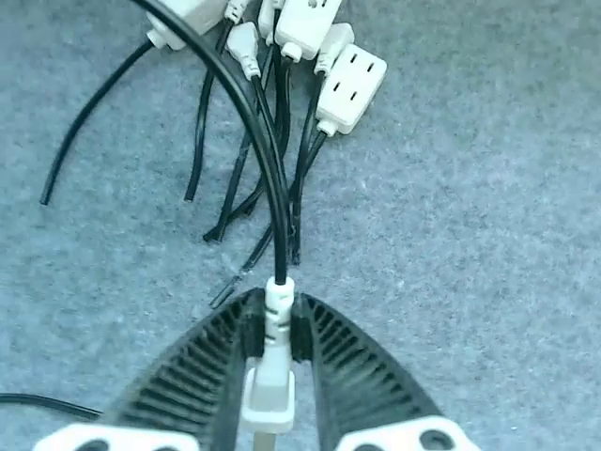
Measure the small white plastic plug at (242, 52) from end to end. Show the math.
True span ≈ 3.3 cm
Endpoints: (241, 24), (244, 75)
Span in pixels = √((244 - 241)² + (75 - 24)²) = 51 px
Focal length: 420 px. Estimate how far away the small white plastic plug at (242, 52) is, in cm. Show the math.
Distance from the camera = focal length · true span / span in pixels = 420 · 3.3 / 51 = 27.2 cm
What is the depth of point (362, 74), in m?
0.263
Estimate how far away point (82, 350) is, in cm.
26.4
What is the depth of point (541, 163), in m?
0.279
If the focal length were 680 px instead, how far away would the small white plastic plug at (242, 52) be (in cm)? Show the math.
Distance from the camera = focal length · true span / span in pixels = 680 · 3.3 / 51 = 44.0 cm
